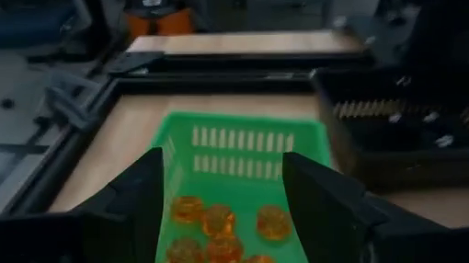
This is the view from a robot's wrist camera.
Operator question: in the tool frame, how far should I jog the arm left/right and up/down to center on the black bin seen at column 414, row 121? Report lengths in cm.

To line the gripper up with the black bin seen at column 414, row 121 in its own frame, it should move 17.1 centimeters right and 4.2 centimeters down.

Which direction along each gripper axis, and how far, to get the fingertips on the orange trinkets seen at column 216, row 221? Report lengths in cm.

The gripper should go 0.8 centimeters left, 8.1 centimeters down and 6.9 centimeters forward.

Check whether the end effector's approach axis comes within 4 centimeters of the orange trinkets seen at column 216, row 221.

No

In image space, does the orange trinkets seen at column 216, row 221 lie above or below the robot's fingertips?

In the picture, the orange trinkets seen at column 216, row 221 is below the robot's fingertips.

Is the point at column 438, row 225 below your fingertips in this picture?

Yes.

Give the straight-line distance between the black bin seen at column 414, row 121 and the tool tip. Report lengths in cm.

Looks like 23.3 centimeters.

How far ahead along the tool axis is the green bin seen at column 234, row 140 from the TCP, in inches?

Something like 4.2 inches.

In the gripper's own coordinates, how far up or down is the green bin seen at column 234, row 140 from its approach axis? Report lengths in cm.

In the tool frame, the vertical correction needed to align with the green bin seen at column 234, row 140 is 3.9 centimeters down.

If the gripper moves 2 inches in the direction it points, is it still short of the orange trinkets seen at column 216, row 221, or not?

Yes

